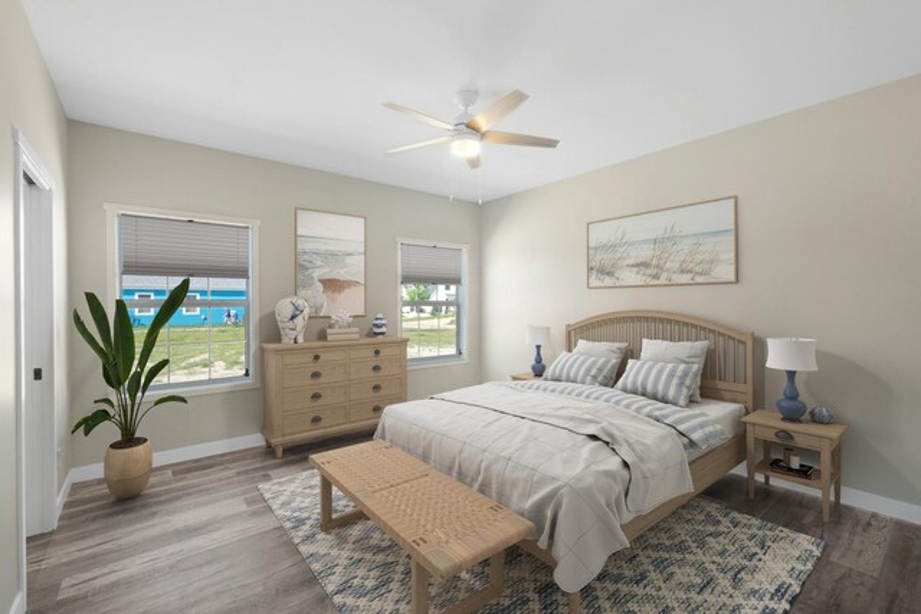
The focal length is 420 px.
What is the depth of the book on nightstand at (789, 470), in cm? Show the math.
Edges: (769, 464), (814, 473)
True size: about 31.1 cm
Size in pixels = sqrt((814 - 769)^2 + (473 - 464)^2) = 46 px
Depth = focal length * true size / size in pixels = 420 * 31.1 / 46 = 284.0 cm
